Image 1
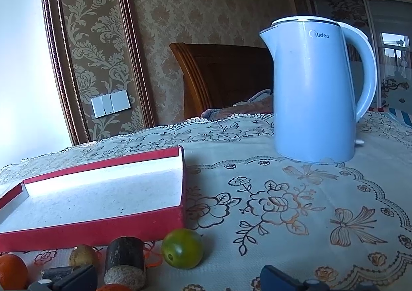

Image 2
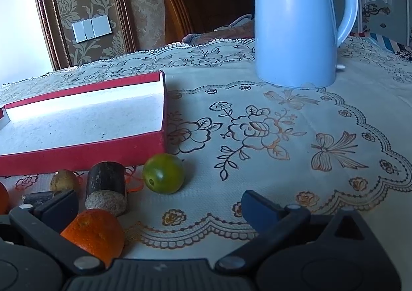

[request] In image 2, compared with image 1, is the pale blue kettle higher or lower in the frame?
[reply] higher
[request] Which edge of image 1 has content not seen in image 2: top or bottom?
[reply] top
